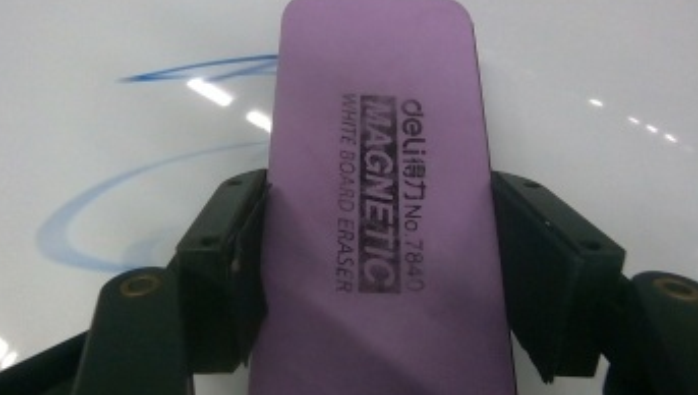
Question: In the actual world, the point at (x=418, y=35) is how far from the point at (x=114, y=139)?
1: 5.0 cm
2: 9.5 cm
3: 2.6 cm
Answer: 2

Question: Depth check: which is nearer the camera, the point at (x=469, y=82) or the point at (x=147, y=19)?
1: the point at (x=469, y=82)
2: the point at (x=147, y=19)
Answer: 1

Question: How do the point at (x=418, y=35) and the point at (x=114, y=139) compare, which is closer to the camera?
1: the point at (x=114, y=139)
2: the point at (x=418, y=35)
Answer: 2

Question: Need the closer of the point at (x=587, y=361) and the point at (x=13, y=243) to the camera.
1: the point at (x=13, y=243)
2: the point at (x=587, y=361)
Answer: 2

